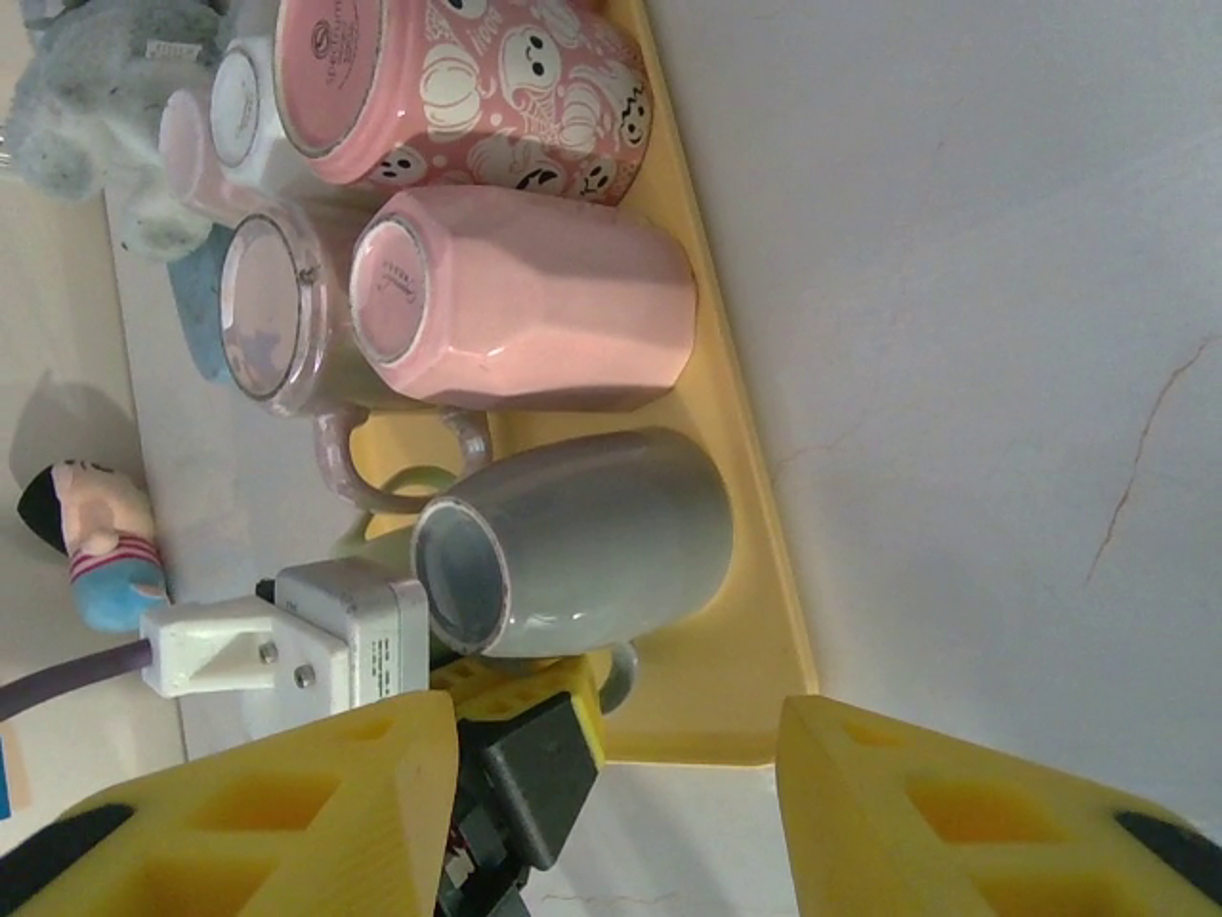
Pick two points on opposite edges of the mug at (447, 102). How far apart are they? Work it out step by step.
True size: about 13.8 cm
Edges: (277, 102), (652, 102)
Apparent size = 652 - 277 = 375 px
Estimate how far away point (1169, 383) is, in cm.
19.9
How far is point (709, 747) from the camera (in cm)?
30.3
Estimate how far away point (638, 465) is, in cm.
27.0
